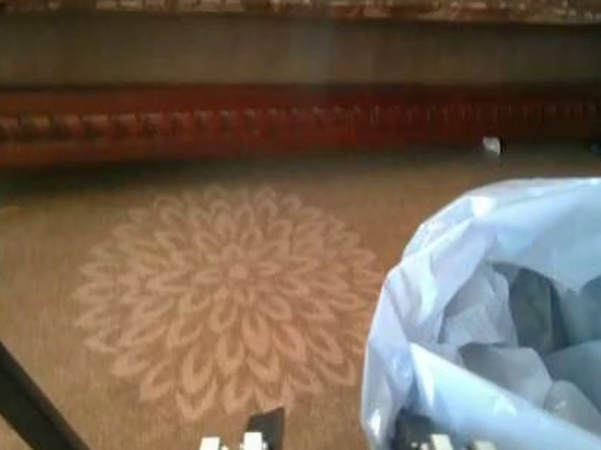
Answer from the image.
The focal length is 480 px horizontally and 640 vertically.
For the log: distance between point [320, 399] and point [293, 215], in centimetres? Around 33.8 cm, point to point.
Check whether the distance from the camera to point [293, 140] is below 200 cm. Yes
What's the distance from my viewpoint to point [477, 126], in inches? Roughly 38.1 in.
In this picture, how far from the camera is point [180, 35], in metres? About 0.723 m.
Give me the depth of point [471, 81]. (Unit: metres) It's 0.942 m away.
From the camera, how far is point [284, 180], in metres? I'd estimate 0.939 m.
